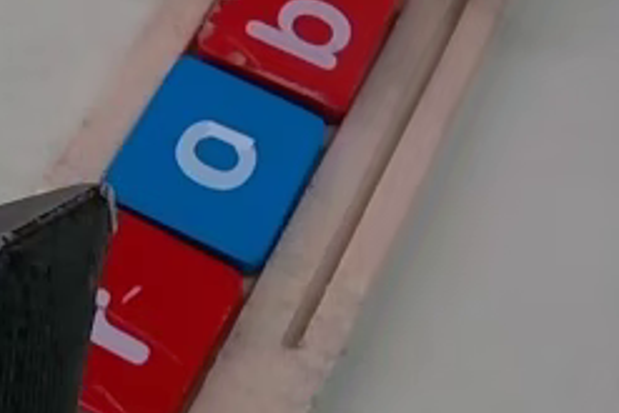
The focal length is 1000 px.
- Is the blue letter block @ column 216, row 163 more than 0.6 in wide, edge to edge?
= Yes
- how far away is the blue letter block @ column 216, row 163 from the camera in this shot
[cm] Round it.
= 18
